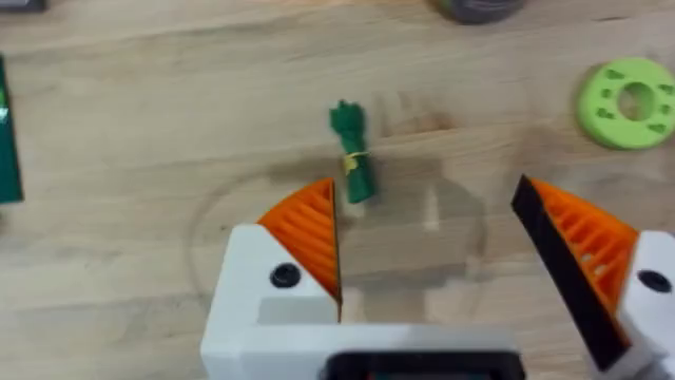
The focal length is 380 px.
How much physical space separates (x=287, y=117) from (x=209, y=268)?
0.179 metres

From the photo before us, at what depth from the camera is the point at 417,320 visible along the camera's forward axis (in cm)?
39.6

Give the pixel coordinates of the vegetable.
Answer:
(353,159)

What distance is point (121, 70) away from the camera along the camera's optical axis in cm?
41.8

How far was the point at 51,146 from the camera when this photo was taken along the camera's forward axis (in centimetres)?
41.2

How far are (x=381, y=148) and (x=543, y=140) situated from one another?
0.547 feet

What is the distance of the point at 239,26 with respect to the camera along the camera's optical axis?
42.1 cm

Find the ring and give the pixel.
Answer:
(628,100)

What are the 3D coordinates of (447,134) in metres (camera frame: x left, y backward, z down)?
(-0.119, -0.405, -0.063)

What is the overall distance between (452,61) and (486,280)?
232 mm

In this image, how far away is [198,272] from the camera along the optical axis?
0.402 meters

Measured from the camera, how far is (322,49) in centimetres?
41.7

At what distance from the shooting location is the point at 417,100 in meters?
0.410

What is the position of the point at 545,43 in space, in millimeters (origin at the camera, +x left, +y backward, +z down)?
(-225, -408, -160)

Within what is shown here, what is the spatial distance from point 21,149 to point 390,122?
1.308ft

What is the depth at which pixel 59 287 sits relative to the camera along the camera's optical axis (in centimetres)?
40.0
